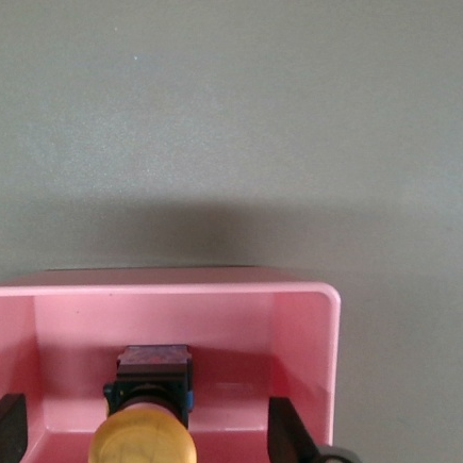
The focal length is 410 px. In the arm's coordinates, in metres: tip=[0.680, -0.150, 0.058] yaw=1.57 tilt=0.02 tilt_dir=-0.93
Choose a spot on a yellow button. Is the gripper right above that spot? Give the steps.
Yellow button: at (144, 452)
Spot straight below the gripper: (151, 407)
Offset right in the picture ≈ -0.001 m
Offset up in the picture ≈ -0.004 m
Picture right, in the arm's axes = (cos(yaw), sin(yaw)) = (cos(1.57), sin(1.57)) = (0.001, 1.000)
Picture up, in the arm's axes = (-sin(yaw), cos(yaw)) = (-1.000, 0.001)
Move = offset right × picture right + offset up × picture up = -0.001 × (0.001, 1.000) + (-0.004) × (-1.000, 0.001) = (0.004, -0.001) m
Goal = tip + move = (0.680, -0.150) + (0.004, -0.001) = (0.684, -0.151) m
Length of the move = √(0.004² + (-0.001)²) = 0.004 m
Lined up (within 0.02 m)? 0.004 < 0.02, so yes
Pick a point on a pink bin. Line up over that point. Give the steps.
Pink bin: at (44, 334)
Spot straight below the gripper: (151, 407)
Offset right in the picture ≈ -0.061 m
Offset up in the picture ≈ 0.012 m
Picture right, in the arm's axes = (cos(yaw), sin(yaw)) = (cos(1.57), sin(1.57)) = (0.001, 1.000)
Picture up, in the arm's axes = (-sin(yaw), cos(yaw)) = (-1.000, 0.001)
Move = offset right × picture right + offset up × picture up = -0.061 × (0.001, 1.000) + 0.012 × (-1.000, 0.001) = (-0.012, -0.061) m
Goal = tip + move = (0.680, -0.150) + (-0.012, -0.061) = (0.668, -0.211) m
Length of the move = √((-0.012)² + (-0.061)²) = 0.062 m
Lined up already (within 0.02 m)? 0.062 ≥ 0.02, so no
